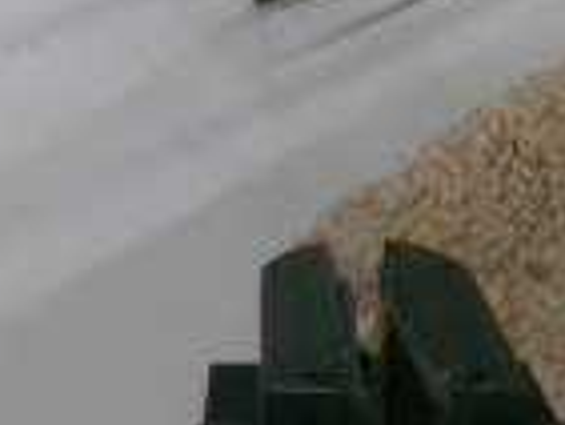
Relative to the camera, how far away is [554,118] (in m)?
0.129

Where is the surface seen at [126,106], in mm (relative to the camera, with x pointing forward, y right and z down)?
(250, -45, -30)

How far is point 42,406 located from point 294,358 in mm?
123

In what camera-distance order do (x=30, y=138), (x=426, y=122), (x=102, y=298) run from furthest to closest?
(x=426, y=122)
(x=30, y=138)
(x=102, y=298)

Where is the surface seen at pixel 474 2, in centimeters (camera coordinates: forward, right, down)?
(31.6, 6.8, -7.4)

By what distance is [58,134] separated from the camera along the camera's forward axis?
0.239 metres

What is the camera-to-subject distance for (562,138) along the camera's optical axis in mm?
128

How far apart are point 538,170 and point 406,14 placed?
189 millimetres

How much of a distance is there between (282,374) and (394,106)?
20.3 cm

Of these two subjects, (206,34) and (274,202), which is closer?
(274,202)

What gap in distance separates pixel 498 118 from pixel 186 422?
101mm

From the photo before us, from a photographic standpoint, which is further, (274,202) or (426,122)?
(426,122)

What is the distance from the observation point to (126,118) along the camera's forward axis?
0.247 metres

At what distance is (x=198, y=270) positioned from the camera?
0.217 metres

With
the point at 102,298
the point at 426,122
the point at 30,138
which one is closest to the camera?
the point at 102,298

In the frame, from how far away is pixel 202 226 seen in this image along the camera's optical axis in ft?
0.743

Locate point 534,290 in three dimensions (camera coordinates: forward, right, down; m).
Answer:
(0.123, 0.036, 0.011)

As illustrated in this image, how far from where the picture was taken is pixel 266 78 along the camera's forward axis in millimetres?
269

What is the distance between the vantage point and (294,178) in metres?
0.244

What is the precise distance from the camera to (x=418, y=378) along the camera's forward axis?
79mm

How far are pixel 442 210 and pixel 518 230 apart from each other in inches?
0.54

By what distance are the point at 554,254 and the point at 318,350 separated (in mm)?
57
